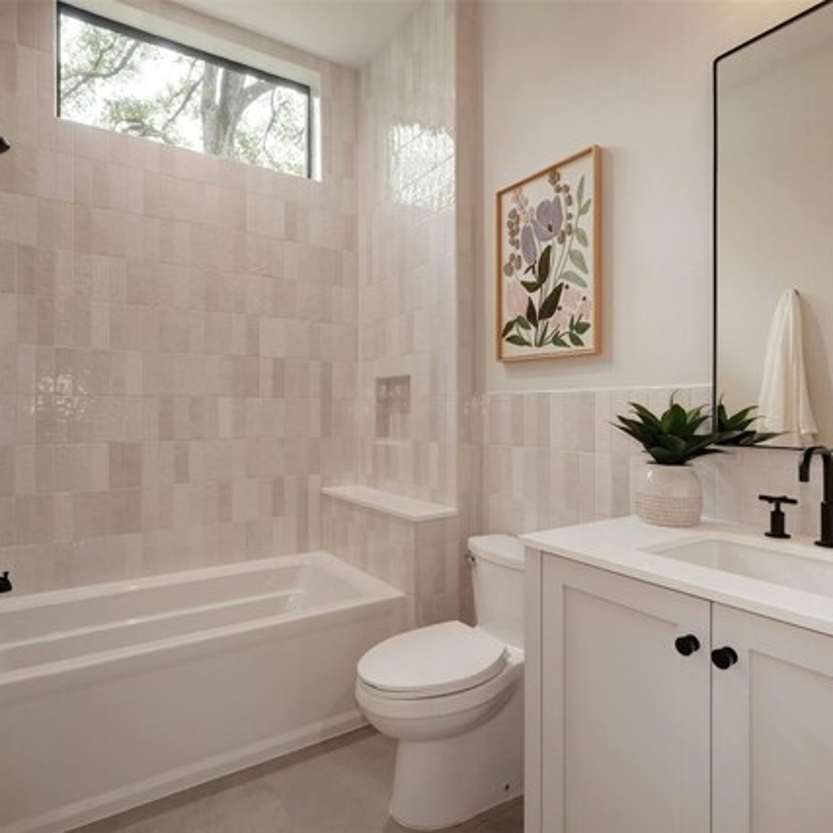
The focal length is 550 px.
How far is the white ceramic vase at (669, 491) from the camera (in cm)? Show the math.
Endpoints: (635, 495), (702, 495)
True span ≈ 17.8 cm
Span in pixels = 702 − 635 = 67 px
Depth = focal length × true span / span in pixels = 550 × 17.8 / 67 = 146.1 cm
